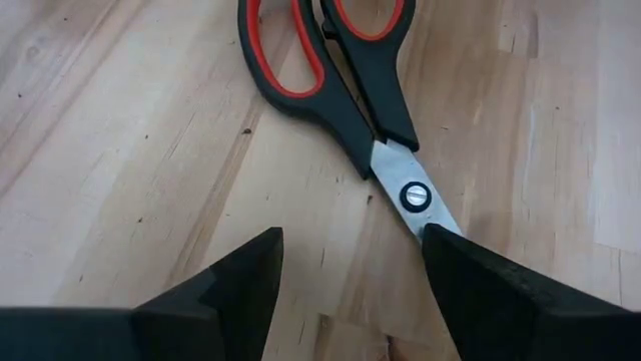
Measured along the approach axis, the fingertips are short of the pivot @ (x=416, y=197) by 0.7 centimeters.
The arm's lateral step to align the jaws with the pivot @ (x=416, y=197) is 2.2 centimeters right.
